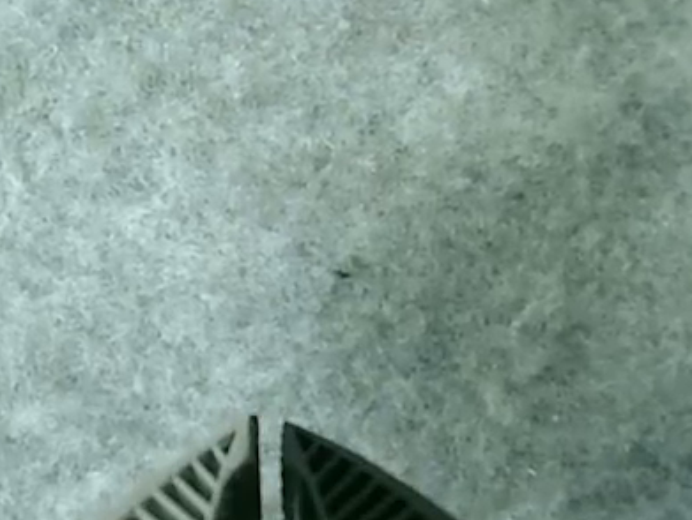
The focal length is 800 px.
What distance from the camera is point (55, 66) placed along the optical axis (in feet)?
0.543

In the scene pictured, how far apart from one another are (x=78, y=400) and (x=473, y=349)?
0.077 metres

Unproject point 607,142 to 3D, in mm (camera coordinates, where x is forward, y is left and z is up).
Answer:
(141, -45, 20)

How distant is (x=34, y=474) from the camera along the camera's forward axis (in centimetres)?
15.6

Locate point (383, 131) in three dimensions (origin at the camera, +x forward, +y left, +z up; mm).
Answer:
(150, -7, 24)

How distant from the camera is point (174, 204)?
157 millimetres

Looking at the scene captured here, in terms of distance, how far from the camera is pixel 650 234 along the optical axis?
138mm

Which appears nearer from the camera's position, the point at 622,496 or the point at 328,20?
the point at 622,496

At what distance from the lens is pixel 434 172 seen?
0.481ft

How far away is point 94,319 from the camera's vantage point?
0.516ft

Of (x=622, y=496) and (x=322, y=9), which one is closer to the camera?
(x=622, y=496)

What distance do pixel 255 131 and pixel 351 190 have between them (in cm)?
2.2

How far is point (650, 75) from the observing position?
141 mm

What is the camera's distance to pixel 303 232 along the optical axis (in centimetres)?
15.0

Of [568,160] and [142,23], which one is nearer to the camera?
[568,160]

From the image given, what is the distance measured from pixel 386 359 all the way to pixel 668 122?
6.3 cm

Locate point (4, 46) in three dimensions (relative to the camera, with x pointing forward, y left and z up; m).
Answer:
(0.169, 0.070, 0.044)

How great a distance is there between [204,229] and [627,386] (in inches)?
3.22

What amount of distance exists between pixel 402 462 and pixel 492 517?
18 mm

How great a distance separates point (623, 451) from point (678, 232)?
3.8 centimetres

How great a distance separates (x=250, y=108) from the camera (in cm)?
15.5
